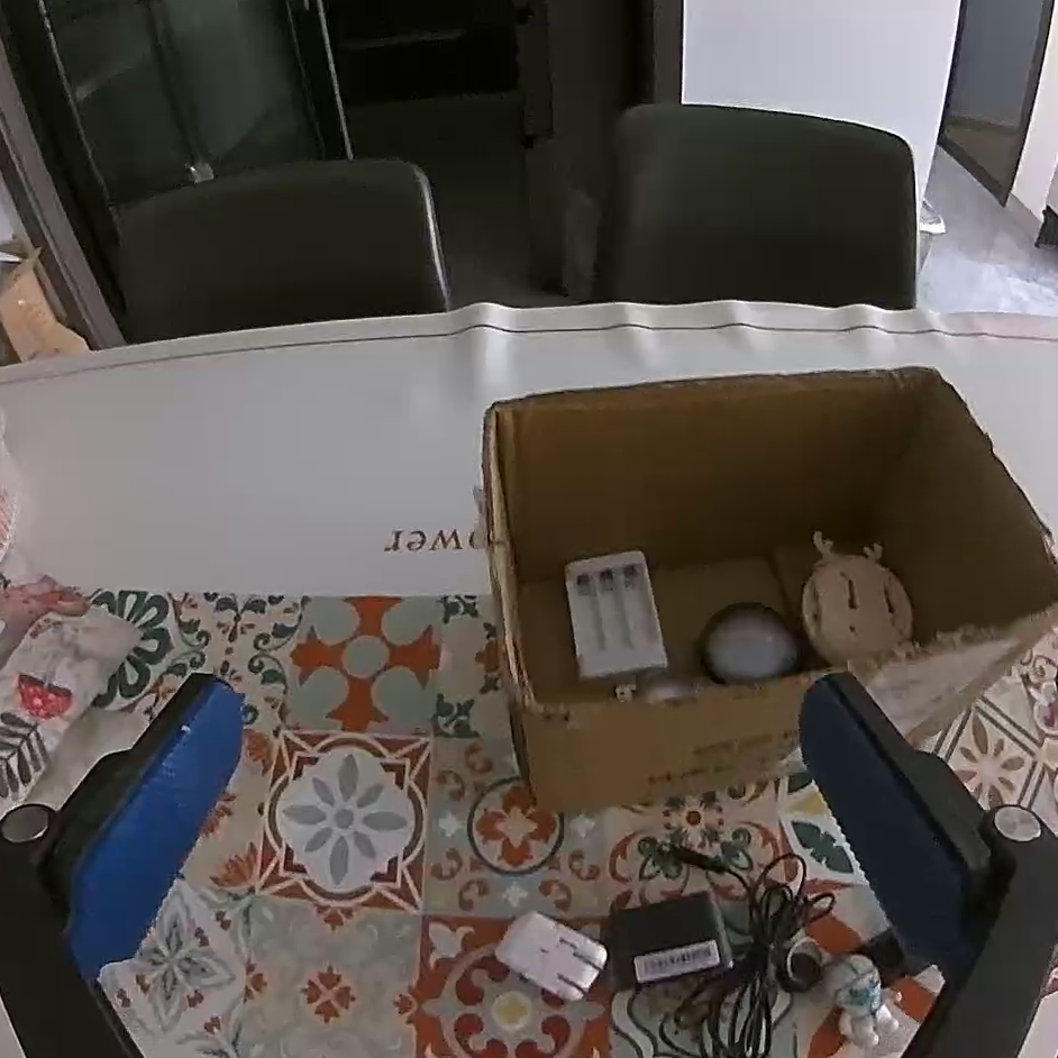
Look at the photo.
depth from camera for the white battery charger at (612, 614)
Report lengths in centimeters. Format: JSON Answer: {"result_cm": 37.7}
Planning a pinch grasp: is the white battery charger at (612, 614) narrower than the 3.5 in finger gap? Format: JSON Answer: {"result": true}
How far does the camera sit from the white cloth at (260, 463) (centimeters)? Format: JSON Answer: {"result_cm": 51.3}
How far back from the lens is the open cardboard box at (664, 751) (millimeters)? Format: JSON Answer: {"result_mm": 252}
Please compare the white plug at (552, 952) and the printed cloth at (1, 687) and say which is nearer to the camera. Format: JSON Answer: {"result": "white plug"}
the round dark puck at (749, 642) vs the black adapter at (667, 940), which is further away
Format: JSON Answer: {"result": "round dark puck"}
